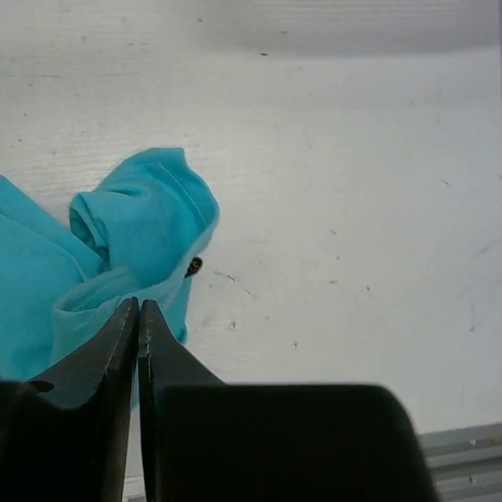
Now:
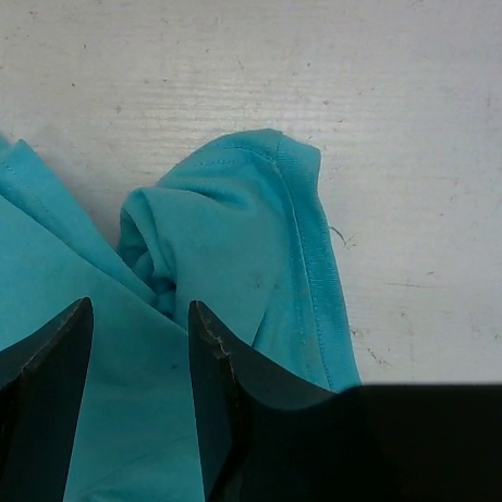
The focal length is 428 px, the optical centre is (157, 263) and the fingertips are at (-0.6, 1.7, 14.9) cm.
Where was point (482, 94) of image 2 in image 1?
[271, 122]
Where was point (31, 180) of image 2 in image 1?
[9, 199]
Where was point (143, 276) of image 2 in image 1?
[91, 247]
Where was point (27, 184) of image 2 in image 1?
[8, 202]
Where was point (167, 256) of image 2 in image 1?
[102, 233]
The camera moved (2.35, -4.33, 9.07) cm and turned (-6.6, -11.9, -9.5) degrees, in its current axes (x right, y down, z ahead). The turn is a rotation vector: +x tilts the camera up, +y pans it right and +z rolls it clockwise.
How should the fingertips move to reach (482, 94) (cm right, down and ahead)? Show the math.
Same point in image 1: (271, 122)
Lens distortion: small
Without the rotation = (271, 122) rotated by (6.6, 11.9, 9.5) degrees = (411, 81)
Disparity in x = 411 - 482 = -71 px
Pixels from centre = 411 - 157 = 254 px
Depth = (focal length * move right - pixels from centre * move ahead) / disparity = (428 * 2.35 - 254 * 9.07) / (-71) = (1005.8 - 2303.78) / (-71) = -1297.98 / (-71) = 18.3 cm
Right of the camera: about 14.2 cm
Down from the camera: about -7.3 cm
From the fingertips = (right, down, depth) - fingertips = (14.2, -7.3, 18.3) - (-0.6, 1.7, 14.9) = (14.8, -9.0, 3.4) cm
Would closing now pinch that exact spot? no
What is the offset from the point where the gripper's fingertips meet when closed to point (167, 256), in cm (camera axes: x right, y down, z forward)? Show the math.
Same point in image 1: (102, 233)
Lens distortion: small
Without the rotation = (102, 233) rotated by (6.6, 11.9, 9.5) degrees = (201, 182)
Disparity in y = 182 - 256 = -74 px
Pixels from centre = 182 - 263 = -81 px
Depth = (focal length * move down - pixels from centre * move ahead) / disparity = (428 * (-4.33) - (-81) * 9.07) / (-74) = (-1853.24 - (-734.67)) / (-74) = -1118.57 / (-74) = 15.1 cm
Right of the camera = (x - centre x) * depth / focal length = (167 - 157) * 15.1 / 428 = 0.4 cm
Down from the camera = (y - centre y) * depth / focal length = (256 - 263) * 15.1 / 428 = -0.2 cm
From the fingertips = (right, down, depth) - fingertips = (0.4, -0.2, 15.1) - (-0.6, 1.7, 14.9) = (1.0, -1.9, 0.2) cm
Would closing now pinch that exact spot? no
